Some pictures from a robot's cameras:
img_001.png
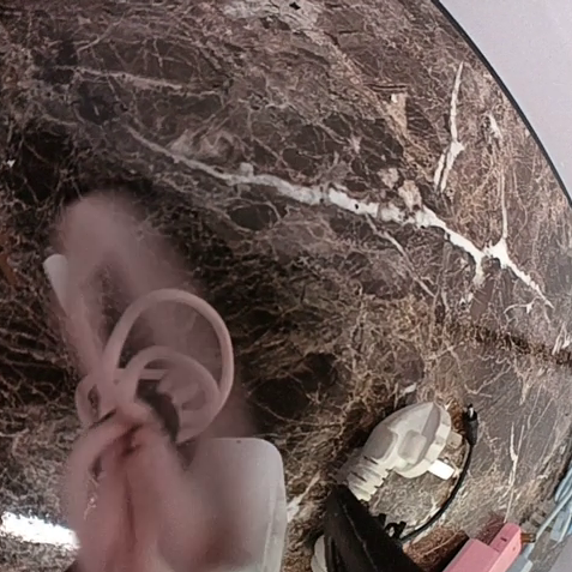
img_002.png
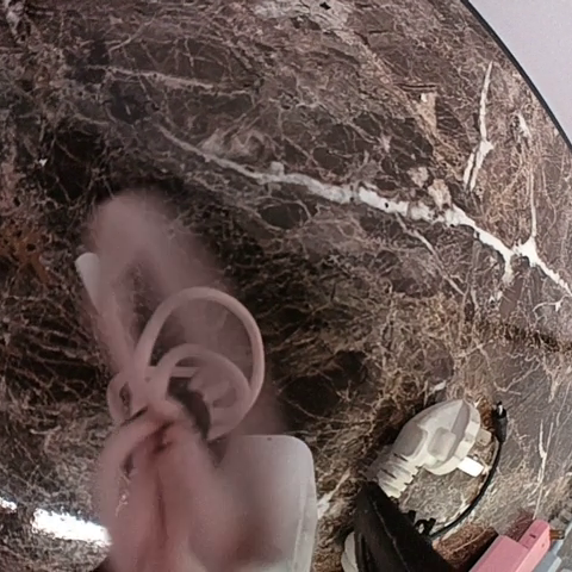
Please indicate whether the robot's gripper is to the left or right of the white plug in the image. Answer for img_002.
left

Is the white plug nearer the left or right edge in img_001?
right

